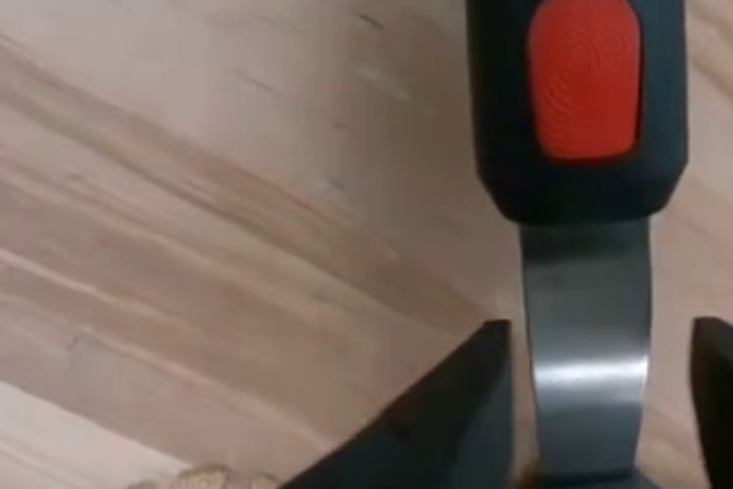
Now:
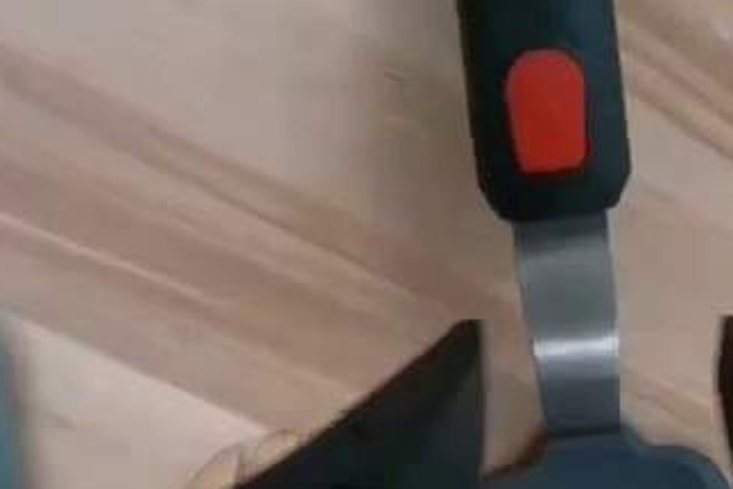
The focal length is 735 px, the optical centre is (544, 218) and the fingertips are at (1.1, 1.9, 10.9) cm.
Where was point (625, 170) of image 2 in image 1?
[681, 162]
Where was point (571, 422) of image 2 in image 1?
[572, 466]
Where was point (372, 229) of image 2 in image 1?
[329, 218]
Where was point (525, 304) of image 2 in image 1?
[530, 322]
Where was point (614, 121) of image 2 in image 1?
[674, 91]
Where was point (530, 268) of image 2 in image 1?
[541, 277]
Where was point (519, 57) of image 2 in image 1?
out of view
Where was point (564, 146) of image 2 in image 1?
[608, 124]
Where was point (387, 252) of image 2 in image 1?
[350, 249]
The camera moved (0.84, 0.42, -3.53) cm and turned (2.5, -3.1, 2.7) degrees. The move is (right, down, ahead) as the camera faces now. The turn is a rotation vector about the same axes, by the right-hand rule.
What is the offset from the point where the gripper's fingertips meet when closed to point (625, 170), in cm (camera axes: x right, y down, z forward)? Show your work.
Match in image 1: (681, 162)
Lens distortion: small
With the camera's turn undone = (681, 162) rotated by (-2.5, 3.1, -2.7) degrees = (720, 186)
Disparity in x = 720 - 625 = 95 px
Pixels from centre = 720 - 544 = 176 px
Depth = (focal length × move right - pixels from centre × move ahead) / disparity = (735 × 0.84 - 176 × (-3.53)) / 95 = (617.4 - (-621.28)) / 95 = 1238.68 / 95 = 13.0 cm
Right of the camera = (x - centre x) × depth / focal length = (625 - 544) × 13.0 / 735 = 1.4 cm
Down from the camera = (y - centre y) × depth / focal length = (170 - 218) × 13.0 / 735 = -0.8 cm
Offset = (right, down, depth) - fingertips = (1.4, -0.8, 13.0) - (1.1, 1.9, 10.9) = (0.3, -2.7, 2.1) cm
Between the fingers? no
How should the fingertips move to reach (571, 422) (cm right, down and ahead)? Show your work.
Match in image 1: (572, 466)
Lens distortion: small
With the camera's turn undone = (572, 466) rotated by (-2.5, 3.1, -2.7) degrees = (625, 501)
Disparity in y = 501 - 422 = 79 px
Pixels from centre = 501 - 218 = 283 px
Depth = (focal length × move down - pixels from centre × move ahead) / disparity = (735 × 0.42 - 283 × (-3.53)) / 79 = (308.7 - (-998.99)) / 79 = 1307.69 / 79 = 16.6 cm
Right of the camera = (x - centre x) × depth / focal length = (571 - 544) × 16.6 / 735 = 0.6 cm
Down from the camera = (y - centre y) × depth / focal length = (422 - 218) × 16.6 / 735 = 4.6 cm
Offset = (right, down, depth) - fingertips = (0.6, 4.6, 16.6) - (1.1, 1.9, 10.9) = (-0.5, 2.7, 5.7) cm
Between the fingers? no
